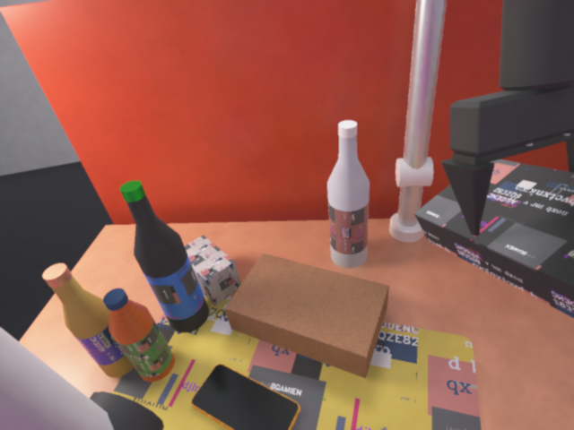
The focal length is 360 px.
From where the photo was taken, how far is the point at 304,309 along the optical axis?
1.986 feet

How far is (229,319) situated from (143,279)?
0.263 m

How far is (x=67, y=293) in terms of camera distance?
50.5 cm

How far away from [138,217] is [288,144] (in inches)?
15.33

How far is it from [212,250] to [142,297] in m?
0.182

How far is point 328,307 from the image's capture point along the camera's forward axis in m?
0.603

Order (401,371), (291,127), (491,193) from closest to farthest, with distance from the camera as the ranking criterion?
(491,193)
(401,371)
(291,127)

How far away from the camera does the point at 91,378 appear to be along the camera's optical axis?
62.0cm

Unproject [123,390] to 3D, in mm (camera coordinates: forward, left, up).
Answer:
(596, 268, -287)

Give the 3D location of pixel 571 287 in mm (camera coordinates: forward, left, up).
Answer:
(212, -166, -42)

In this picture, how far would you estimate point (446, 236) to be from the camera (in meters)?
0.313

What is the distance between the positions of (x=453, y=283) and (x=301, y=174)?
39.6cm

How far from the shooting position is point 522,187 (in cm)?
29.0

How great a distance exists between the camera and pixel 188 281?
0.613 metres

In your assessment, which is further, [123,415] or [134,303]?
[134,303]

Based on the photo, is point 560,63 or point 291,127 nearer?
point 560,63

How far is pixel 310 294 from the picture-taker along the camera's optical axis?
62.9 centimetres
